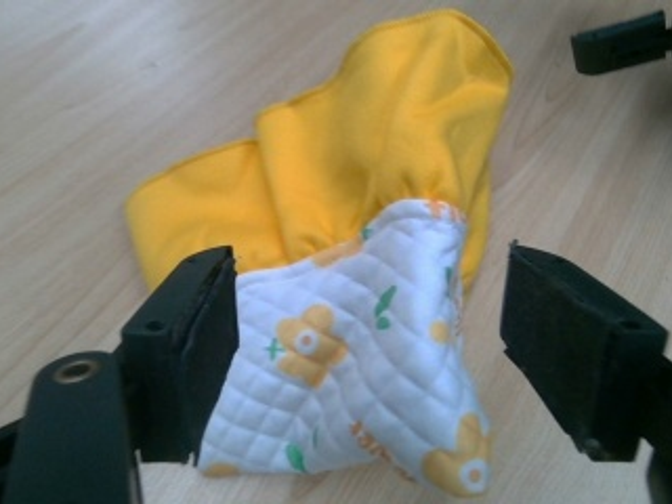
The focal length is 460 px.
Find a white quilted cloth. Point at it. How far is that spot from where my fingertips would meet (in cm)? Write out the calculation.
Where the fingertips would meet: pixel (362, 282), depth ~ 11.4 cm
White quilted cloth: pixel (349, 389), depth ~ 14.8 cm
Ahead = object depth - fingertip depth = 14.8 - 11.4 = 3.4 cm
Right of the fingertips ~ -0.1 cm
Down from the fingertips ~ 3.7 cm
Total distance = sqrt(ahead**2 + right**2 + down**2) = sqrt(3.4**2 + (-0.1)**2 + 3.7**2) = 5.0 cm
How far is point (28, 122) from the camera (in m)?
0.257
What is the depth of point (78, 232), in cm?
22.7
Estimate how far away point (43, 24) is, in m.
0.294
